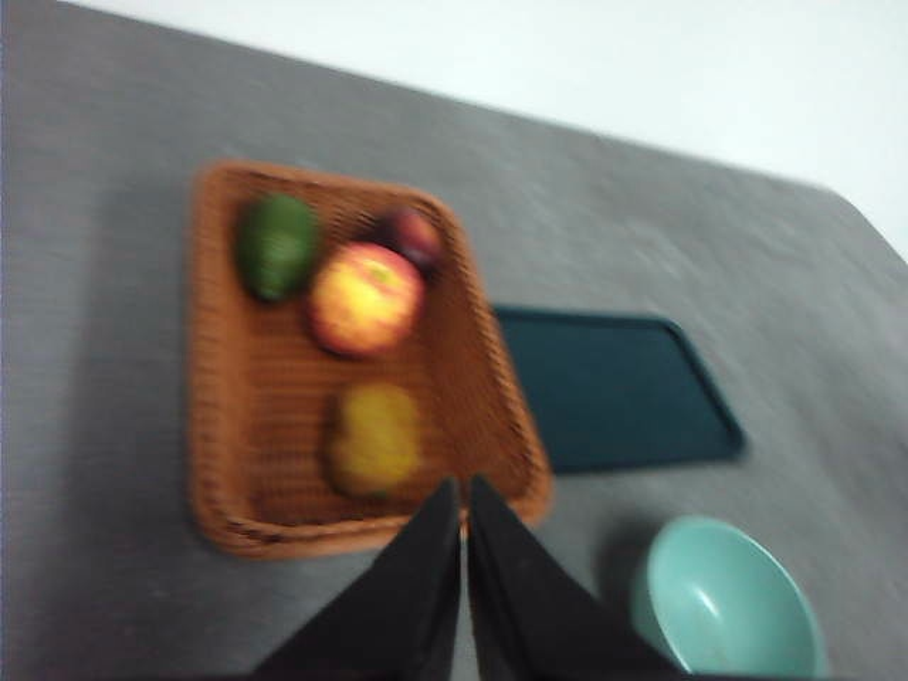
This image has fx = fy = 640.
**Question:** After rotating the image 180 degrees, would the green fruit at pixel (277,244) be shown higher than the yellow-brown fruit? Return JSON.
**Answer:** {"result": "no"}

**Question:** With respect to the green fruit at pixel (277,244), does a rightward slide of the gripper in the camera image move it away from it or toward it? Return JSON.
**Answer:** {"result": "away from it"}

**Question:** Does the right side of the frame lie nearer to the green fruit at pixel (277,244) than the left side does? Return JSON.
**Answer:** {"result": "no"}

